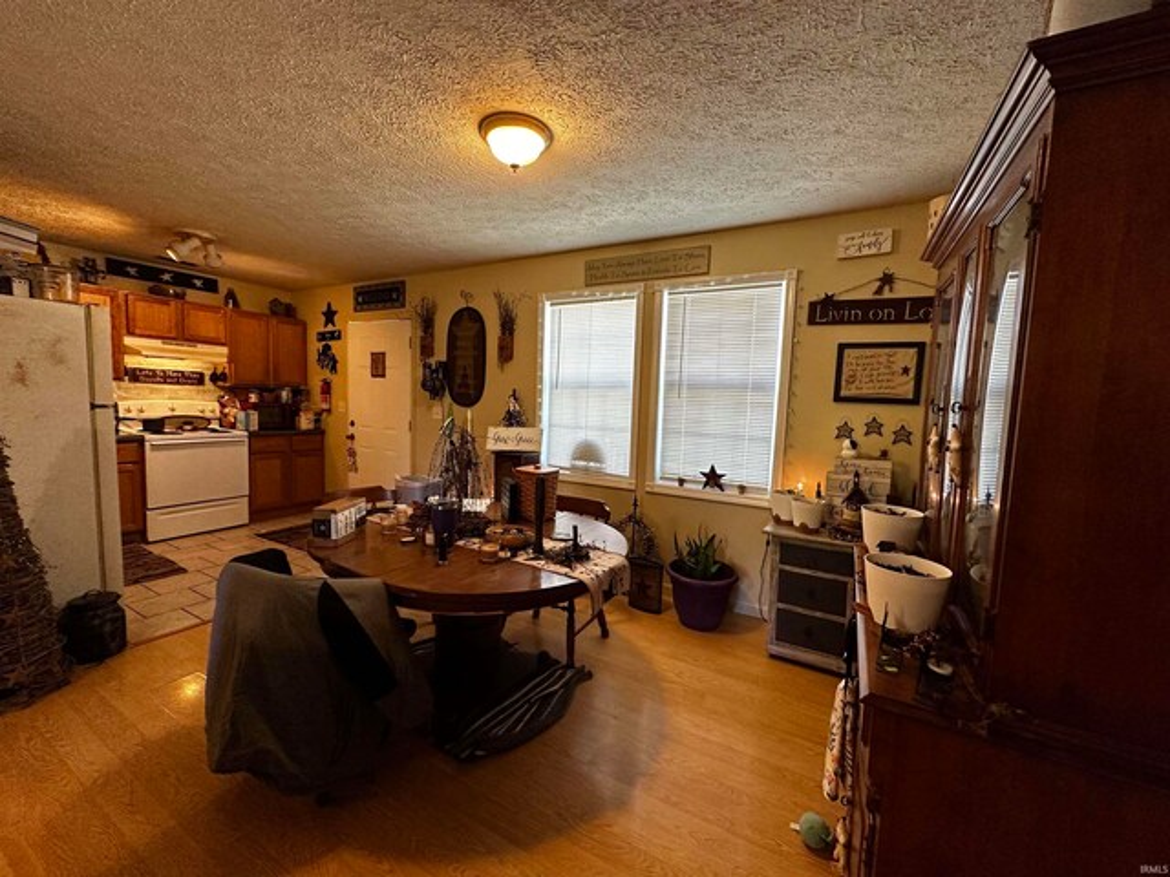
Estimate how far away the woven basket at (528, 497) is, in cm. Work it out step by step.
Edge pixels: (532, 465), (532, 524)
True size ≈ 29.0 cm
Size in the image = 524 - 465 = 59 px
Focal length ≈ 490 px
Depth = focal length × true size / size in the image = 490 × 29.0 / 59 = 240.8 cm
